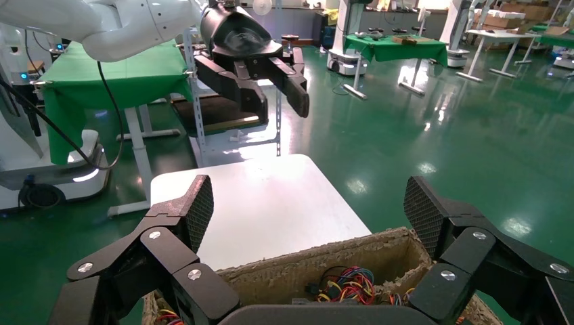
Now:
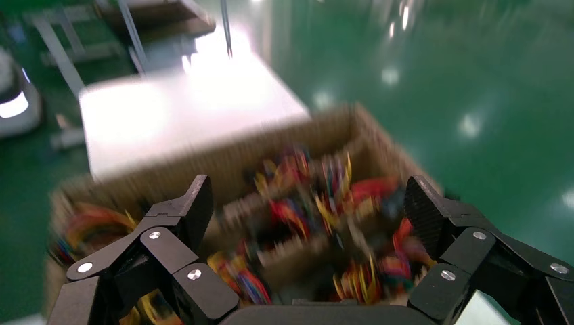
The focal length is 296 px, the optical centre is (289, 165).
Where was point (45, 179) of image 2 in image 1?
[95, 243]
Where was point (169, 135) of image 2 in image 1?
[225, 223]
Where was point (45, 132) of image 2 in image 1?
[104, 198]
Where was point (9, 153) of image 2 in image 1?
[71, 215]
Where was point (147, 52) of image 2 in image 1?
[207, 141]
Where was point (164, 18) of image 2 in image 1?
[226, 111]
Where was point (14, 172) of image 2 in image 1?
[71, 234]
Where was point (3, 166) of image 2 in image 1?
[63, 227]
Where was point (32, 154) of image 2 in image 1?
[89, 218]
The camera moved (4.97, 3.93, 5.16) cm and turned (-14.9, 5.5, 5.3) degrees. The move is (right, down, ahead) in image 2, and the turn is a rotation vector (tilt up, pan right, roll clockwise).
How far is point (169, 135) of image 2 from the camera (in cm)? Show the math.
Same point in image 1: (225, 223)
Lens distortion: small
With the camera's turn undone = (225, 223) rotated by (14.9, -5.5, -5.3) degrees = (198, 153)
Shift in x = 198 − 169 = 29 px
Pixels from centre = 198 − 289 = -91 px
Depth = (focal length × move right − pixels from centre × move ahead) ÷ shift = (296 × 4.97 − (-91) × 5.16) ÷ 29 = (1471.12 − (-469.56)) ÷ 29 = 1940.68 ÷ 29 = 66.9 cm
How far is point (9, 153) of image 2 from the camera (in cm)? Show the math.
Same point in image 1: (71, 215)
Lens distortion: small
With the camera's turn undone = (71, 215) rotated by (14.9, -5.5, -5.3) degrees = (31, 161)
Shift in x = 31 − 9 = 22 px
Pixels from centre = 31 − 289 = -258 px
Depth = (focal length × move right − pixels from centre × move ahead) ÷ shift = (296 × 4.97 − (-258) × 5.16) ÷ 22 = (1471.12 − (-1331.28)) ÷ 22 = 2802.4 ÷ 22 = 127.4 cm
